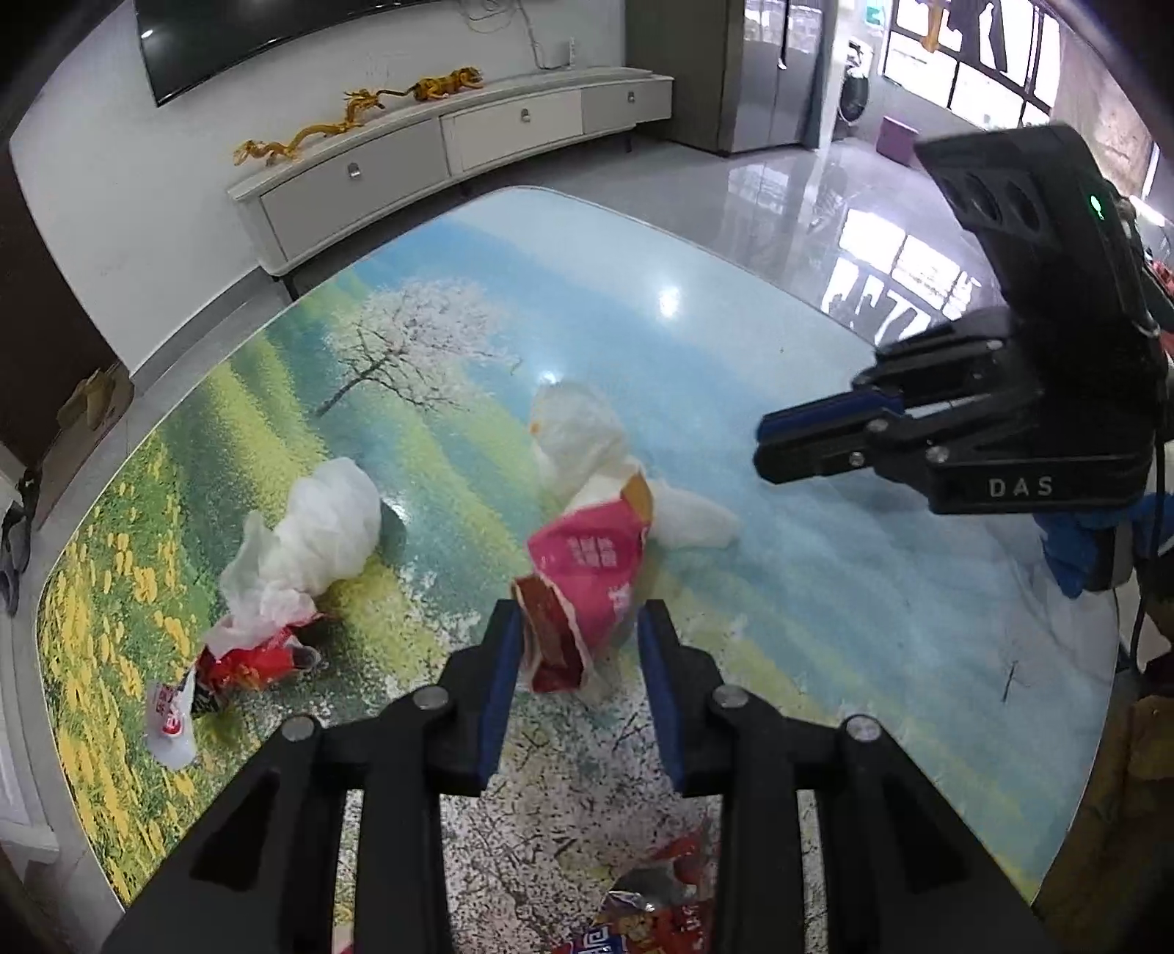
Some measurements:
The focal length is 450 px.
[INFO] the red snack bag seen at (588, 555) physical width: 3.0 cm
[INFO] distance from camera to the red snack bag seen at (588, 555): 13.1 cm
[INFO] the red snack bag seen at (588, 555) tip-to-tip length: 5.9 cm
